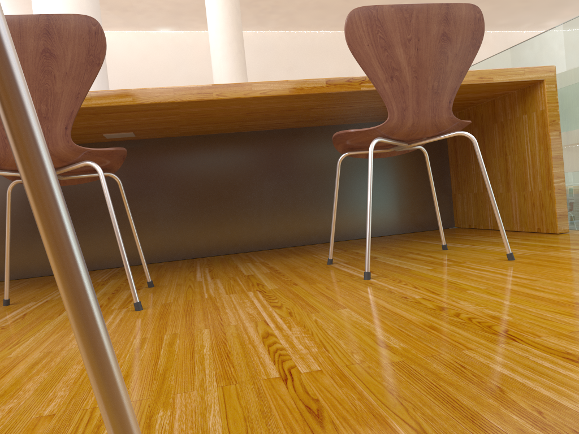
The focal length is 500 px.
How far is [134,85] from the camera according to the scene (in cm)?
756

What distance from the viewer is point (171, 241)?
2265 millimetres

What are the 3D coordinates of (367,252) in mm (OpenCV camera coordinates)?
(198, 91, 1277)

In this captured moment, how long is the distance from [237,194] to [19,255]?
97cm

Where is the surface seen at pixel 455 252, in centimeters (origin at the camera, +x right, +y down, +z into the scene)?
(53, 11, 160)

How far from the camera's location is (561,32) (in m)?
1.85

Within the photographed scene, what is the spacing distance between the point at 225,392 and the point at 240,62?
235 inches

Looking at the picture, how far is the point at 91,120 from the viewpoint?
1708 millimetres

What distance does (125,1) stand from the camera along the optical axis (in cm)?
654

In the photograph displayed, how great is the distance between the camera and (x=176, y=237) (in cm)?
227

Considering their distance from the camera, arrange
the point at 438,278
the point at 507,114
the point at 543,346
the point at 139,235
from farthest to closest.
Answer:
1. the point at 139,235
2. the point at 507,114
3. the point at 438,278
4. the point at 543,346

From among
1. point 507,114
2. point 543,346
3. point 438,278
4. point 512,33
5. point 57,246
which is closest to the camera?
point 57,246

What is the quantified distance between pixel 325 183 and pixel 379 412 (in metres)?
1.93

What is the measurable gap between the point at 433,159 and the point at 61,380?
213cm

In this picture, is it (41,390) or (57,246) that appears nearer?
(57,246)

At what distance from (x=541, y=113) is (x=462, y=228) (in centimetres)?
78

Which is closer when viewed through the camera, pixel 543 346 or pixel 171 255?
pixel 543 346

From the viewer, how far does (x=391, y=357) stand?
2.16 feet

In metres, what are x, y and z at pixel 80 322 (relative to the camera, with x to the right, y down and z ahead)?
(-0.08, 0.04, 0.19)

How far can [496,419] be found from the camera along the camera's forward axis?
1.51 feet

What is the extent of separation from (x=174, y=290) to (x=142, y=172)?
982mm

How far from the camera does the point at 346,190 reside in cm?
242

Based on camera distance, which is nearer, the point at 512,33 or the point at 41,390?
the point at 41,390
